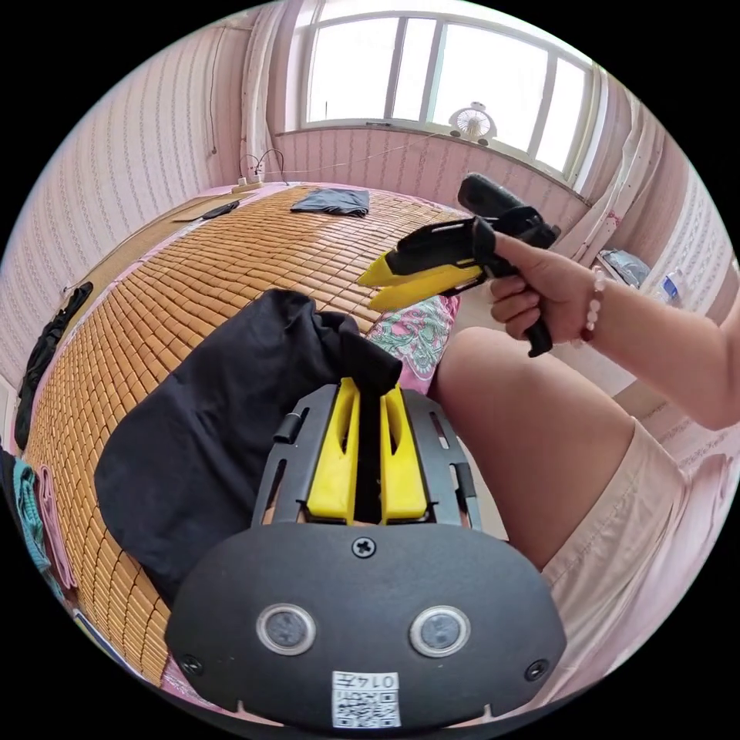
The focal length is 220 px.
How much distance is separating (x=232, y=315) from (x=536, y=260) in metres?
0.351

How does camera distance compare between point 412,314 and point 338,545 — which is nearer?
point 338,545

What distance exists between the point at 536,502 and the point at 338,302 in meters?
0.320

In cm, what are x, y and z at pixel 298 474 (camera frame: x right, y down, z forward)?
(-2.6, 3.3, 6.7)

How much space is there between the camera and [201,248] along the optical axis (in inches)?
15.23

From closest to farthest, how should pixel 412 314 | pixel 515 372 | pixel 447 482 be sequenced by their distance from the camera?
pixel 447 482, pixel 515 372, pixel 412 314

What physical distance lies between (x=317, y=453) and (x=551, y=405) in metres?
0.188

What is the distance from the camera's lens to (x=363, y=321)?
0.901 ft

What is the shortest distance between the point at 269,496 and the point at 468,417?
0.672 ft

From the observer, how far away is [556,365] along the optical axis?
0.171 m

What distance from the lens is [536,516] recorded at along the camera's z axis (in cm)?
12.6

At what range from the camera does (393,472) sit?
0.235 feet

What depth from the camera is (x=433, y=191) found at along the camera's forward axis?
37.79 inches

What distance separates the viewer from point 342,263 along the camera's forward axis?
348mm

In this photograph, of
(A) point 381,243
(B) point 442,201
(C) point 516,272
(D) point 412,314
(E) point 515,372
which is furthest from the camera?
(B) point 442,201

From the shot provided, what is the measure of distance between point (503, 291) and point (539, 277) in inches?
1.26

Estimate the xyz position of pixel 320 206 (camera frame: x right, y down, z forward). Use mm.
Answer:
(-154, -491, 500)

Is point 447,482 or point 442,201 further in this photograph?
point 442,201

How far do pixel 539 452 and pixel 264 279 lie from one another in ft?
1.397

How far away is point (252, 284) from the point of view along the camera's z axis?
30.3cm

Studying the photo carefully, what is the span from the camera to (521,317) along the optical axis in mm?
148

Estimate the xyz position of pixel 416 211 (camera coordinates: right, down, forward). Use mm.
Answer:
(138, -530, 566)
